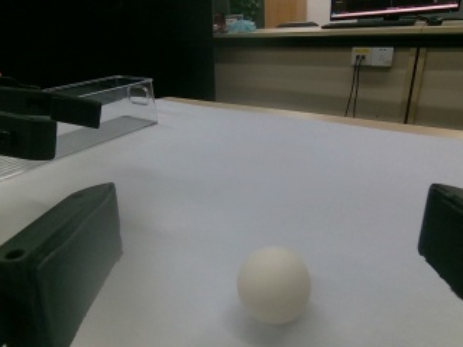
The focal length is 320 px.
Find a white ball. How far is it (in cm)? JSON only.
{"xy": [272, 284], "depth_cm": 15.4}
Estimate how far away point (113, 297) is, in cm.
19.7
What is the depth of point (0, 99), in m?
0.231
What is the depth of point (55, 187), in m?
0.340
